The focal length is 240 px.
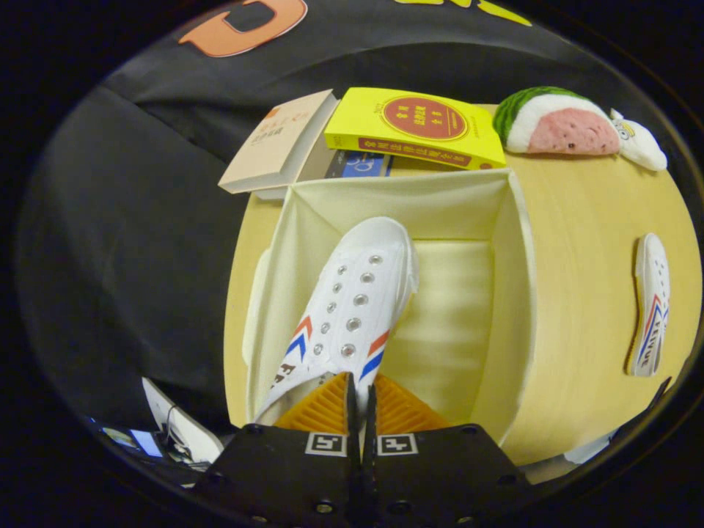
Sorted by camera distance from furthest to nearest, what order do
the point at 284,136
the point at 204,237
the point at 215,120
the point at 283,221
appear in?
1. the point at 204,237
2. the point at 215,120
3. the point at 284,136
4. the point at 283,221

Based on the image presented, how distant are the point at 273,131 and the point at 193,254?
54.3cm

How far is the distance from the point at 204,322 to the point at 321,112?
811 mm

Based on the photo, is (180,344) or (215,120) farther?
(180,344)

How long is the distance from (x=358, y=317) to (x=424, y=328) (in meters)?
0.145

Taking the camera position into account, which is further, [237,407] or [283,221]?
[237,407]

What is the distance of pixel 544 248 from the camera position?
0.234m

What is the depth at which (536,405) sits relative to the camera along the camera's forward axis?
0.545 ft

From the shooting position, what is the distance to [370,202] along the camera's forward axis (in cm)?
21.2

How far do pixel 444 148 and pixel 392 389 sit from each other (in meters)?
0.321

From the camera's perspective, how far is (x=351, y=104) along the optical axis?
0.305 m

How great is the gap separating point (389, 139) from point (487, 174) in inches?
7.60

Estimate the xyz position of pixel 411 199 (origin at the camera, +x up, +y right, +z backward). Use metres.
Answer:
(0.066, 0.051, -0.196)

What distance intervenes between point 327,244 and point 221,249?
0.649 meters

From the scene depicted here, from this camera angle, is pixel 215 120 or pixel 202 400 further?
pixel 202 400

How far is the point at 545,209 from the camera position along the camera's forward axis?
25.0cm

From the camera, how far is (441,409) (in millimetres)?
213

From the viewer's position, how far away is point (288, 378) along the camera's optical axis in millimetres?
132

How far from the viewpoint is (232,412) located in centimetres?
33.1

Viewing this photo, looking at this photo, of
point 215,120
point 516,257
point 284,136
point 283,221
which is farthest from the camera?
point 215,120

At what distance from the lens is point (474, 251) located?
0.267m

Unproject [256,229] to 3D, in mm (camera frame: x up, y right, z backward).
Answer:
(81, -195, -449)

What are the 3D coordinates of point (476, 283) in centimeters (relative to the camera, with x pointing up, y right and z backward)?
(-2.6, 14.6, -25.2)
